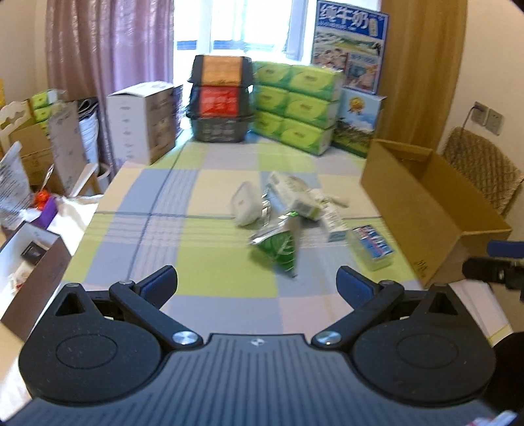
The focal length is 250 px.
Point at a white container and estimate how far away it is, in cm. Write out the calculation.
Location: (244, 208)
Opposite edges: (244, 182), (249, 225)
Span in pixels = sqrt((249 - 244)^2 + (225 - 182)^2) = 43 px
Real span ≈ 7.6 cm
Distance = focal length * real span / span in pixels = 250 * 7.6 / 43 = 44.2 cm
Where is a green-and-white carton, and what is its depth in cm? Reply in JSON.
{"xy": [294, 194], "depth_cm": 41.7}
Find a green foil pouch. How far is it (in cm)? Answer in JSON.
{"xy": [278, 248], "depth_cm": 35.7}
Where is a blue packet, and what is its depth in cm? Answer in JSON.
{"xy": [373, 246], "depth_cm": 37.3}
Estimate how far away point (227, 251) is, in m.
0.384
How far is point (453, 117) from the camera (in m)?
0.791
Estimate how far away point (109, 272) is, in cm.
31.6
